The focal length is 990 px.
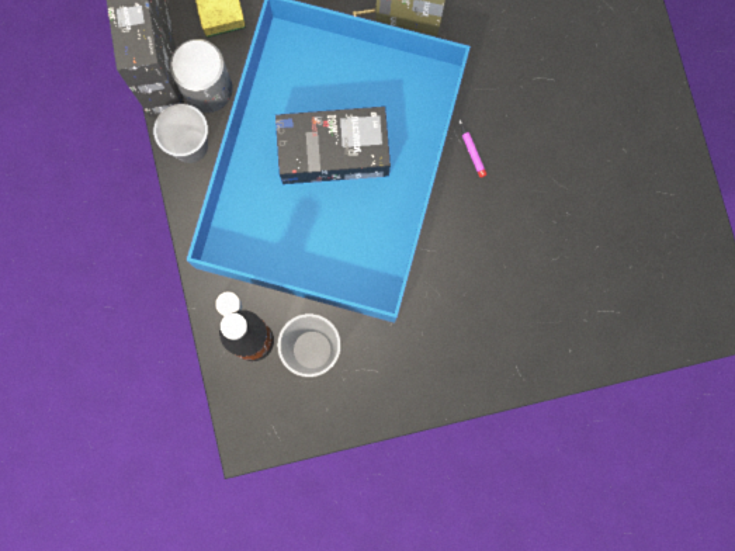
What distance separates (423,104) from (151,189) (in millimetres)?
867

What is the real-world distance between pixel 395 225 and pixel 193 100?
1.120 ft

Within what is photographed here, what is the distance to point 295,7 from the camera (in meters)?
1.434

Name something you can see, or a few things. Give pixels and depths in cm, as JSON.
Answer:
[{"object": "cup", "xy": [181, 132], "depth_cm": 146.6}, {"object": "bottle", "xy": [246, 335], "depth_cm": 123.0}, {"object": "box", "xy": [332, 145], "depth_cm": 140.0}]

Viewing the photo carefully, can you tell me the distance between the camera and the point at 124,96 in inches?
85.45

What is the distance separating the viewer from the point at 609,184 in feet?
4.804

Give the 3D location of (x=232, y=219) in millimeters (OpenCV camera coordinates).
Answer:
(-197, -81, 1449)

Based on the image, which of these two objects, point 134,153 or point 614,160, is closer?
point 614,160

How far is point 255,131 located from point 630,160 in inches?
21.81

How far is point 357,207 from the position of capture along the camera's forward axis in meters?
1.453

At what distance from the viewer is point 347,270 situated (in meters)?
1.440

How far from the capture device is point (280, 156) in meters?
1.397

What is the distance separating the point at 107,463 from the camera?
205.9 centimetres

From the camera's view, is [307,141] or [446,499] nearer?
[307,141]

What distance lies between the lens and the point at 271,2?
143.7 cm

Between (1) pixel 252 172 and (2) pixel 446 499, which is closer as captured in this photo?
(1) pixel 252 172

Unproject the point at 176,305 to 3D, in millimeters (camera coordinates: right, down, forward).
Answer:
(-407, 64, 2106)

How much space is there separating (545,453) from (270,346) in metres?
0.890
